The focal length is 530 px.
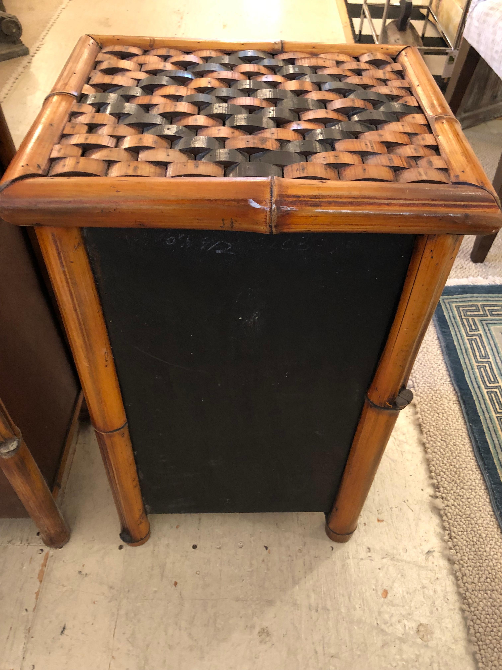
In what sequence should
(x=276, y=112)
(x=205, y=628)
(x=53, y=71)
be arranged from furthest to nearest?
(x=53, y=71)
(x=205, y=628)
(x=276, y=112)

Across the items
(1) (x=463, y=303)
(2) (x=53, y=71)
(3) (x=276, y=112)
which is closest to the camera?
(3) (x=276, y=112)

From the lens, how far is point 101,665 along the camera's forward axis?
93 cm

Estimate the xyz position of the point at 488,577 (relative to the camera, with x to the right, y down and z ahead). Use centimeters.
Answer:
(47, 48, 104)

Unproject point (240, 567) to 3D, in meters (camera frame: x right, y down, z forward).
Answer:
(-0.02, 0.47, 1.05)

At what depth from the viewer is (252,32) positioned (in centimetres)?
256

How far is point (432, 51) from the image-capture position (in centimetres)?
228

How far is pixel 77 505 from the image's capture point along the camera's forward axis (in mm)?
1137

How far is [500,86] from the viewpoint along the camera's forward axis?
2133 mm

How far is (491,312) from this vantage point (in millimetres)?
1554

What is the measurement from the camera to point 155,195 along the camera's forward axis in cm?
57

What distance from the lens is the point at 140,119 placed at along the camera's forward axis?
725mm

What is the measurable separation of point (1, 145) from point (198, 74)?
332mm

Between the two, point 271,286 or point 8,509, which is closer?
point 271,286

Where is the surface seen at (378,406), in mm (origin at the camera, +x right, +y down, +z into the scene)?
(194, 109, 801)

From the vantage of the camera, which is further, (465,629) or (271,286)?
(465,629)

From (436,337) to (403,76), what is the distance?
2.67 ft

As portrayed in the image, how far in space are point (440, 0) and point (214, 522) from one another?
2518mm

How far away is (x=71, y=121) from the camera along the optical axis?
72cm

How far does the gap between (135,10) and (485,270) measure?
90.2 inches

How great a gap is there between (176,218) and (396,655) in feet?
2.85

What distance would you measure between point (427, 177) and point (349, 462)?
1.67 feet

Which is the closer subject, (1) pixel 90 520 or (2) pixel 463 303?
(1) pixel 90 520
